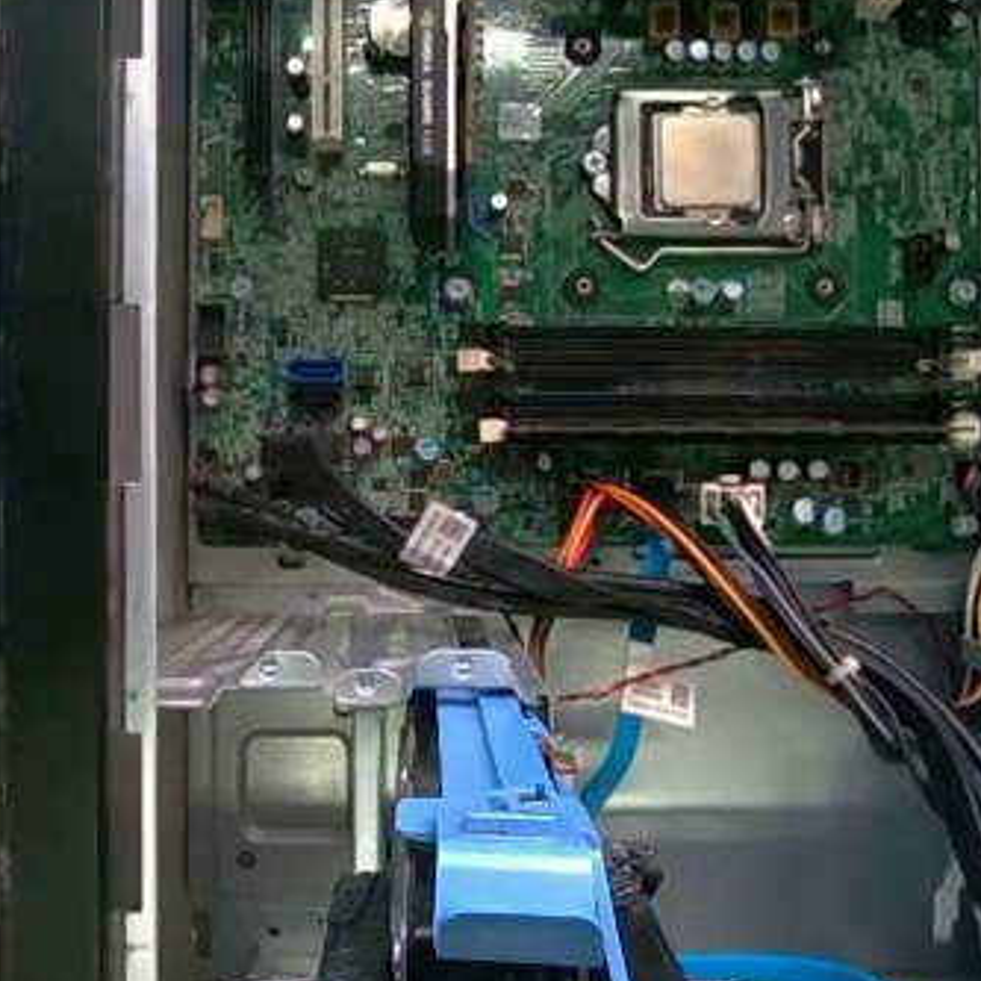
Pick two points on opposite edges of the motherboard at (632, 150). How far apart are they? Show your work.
Physical size ≈ 24.3 cm
Edge pixels: (195, 150), (979, 150)
Size in the image = 979 − 195 = 784 px
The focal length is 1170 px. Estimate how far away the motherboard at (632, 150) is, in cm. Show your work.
Depth = focal length × physical size ÷ size in the image = 1170 × 24.3 ÷ 784 = 36.3 cm
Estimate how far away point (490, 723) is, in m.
0.184
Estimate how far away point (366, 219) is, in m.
0.358
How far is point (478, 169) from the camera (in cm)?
35.9
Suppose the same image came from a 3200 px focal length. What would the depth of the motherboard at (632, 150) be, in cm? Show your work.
Depth = focal length × physical size ÷ size in the image = 3200 × 24.3 ÷ 784 = 99.2 cm
